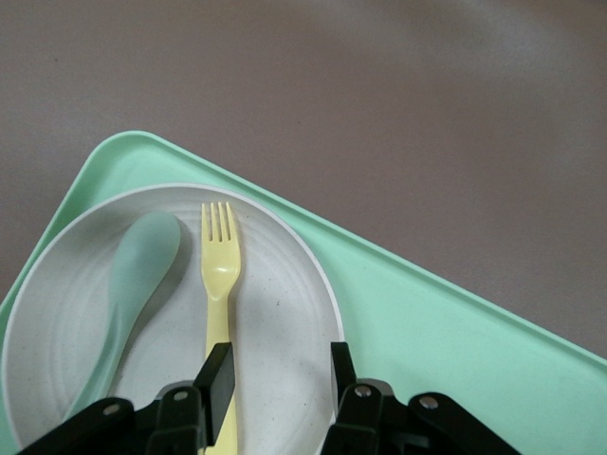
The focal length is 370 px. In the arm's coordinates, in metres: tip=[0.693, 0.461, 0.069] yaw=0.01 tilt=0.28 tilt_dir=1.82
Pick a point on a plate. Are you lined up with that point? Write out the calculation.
Plate: at (285, 319)
Spot straight below the gripper: (291, 346)
Error right in the image ≈ -0.004 m
Error up in the image ≈ 0.015 m
Image right, in the arm's axes = (cos(yaw), sin(yaw)) = (cos(0.01), sin(0.01)) = (1.000, 0.010)
Image up, in the arm's axes = (-sin(yaw), cos(yaw)) = (-0.010, 1.000)
Move = error right * image right + error up * image up = -0.004 * (1.000, 0.010) + 0.015 * (-0.010, 1.000) = (-0.004, 0.015) m
Target = tip + move = (0.693, 0.461) + (-0.004, 0.015) = (0.689, 0.476) m
Distance to move = sqrt((-0.004)^2 + 0.015^2) = 0.016 m
Lined up (within 0.02 m)? 0.016 < 0.02, so yes
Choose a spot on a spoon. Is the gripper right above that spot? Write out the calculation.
Spoon: at (146, 255)
Spot straight below the gripper: (291, 346)
Error right in the image ≈ -0.079 m
Error up in the image ≈ 0.052 m
Image right, in the arm's axes = (cos(yaw), sin(yaw)) = (cos(0.01), sin(0.01)) = (1.000, 0.010)
Image up, in the arm's axes = (-sin(yaw), cos(yaw)) = (-0.010, 1.000)
Move = error right * image right + error up * image up = -0.079 * (1.000, 0.010) + 0.052 * (-0.010, 1.000) = (-0.080, 0.051) m
Target = tip + move = (0.693, 0.461) + (-0.080, 0.051) = (0.613, 0.512) m
Distance to move = sqrt((-0.080)^2 + 0.051^2) = 0.095 m
Lined up (within 0.02 m)? 0.095 >= 0.02, so no
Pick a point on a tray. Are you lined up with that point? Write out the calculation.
Tray: at (422, 336)
Spot straight below the gripper: (291, 346)
Error right in the image ≈ 0.077 m
Error up in the image ≈ 0.003 m
Image right, in the arm's axes = (cos(yaw), sin(yaw)) = (cos(0.01), sin(0.01)) = (1.000, 0.010)
Image up, in the arm's axes = (-sin(yaw), cos(yaw)) = (-0.010, 1.000)
Move = error right * image right + error up * image up = 0.077 * (1.000, 0.010) + 0.003 * (-0.010, 1.000) = (0.077, 0.004) m
Target = tip + move = (0.693, 0.461) + (0.077, 0.004) = (0.770, 0.465) m
Distance to move = sqrt(0.077^2 + 0.004^2) = 0.077 m
Lined up (within 0.02 m)? 0.077 >= 0.02, so no
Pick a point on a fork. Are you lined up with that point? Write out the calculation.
Fork: at (220, 255)
Spot straight below the gripper: (291, 346)
Error right in the image ≈ -0.039 m
Error up in the image ≈ 0.052 m
Image right, in the arm's axes = (cos(yaw), sin(yaw)) = (cos(0.01), sin(0.01)) = (1.000, 0.010)
Image up, in the arm's axes = (-sin(yaw), cos(yaw)) = (-0.010, 1.000)
Move = error right * image right + error up * image up = -0.039 * (1.000, 0.010) + 0.052 * (-0.010, 1.000) = (-0.040, 0.052) m
Target = tip + move = (0.693, 0.461) + (-0.040, 0.052) = (0.653, 0.513) m
Distance to move = sqrt((-0.040)^2 + 0.052^2) = 0.066 m
Lined up (within 0.02 m)? 0.066 >= 0.02, so no
